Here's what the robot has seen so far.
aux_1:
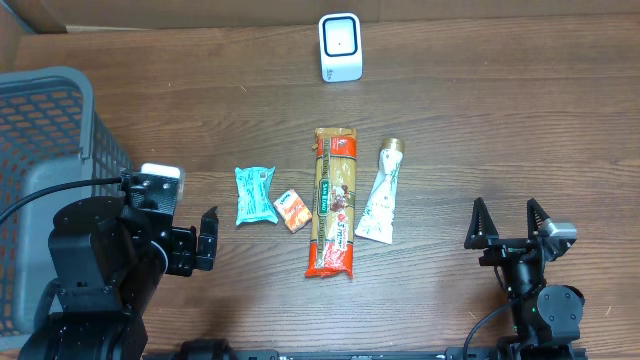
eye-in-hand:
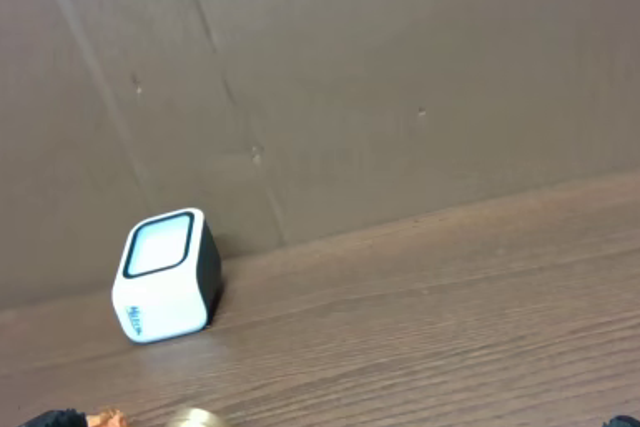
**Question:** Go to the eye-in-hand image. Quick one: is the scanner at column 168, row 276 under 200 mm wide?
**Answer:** Yes

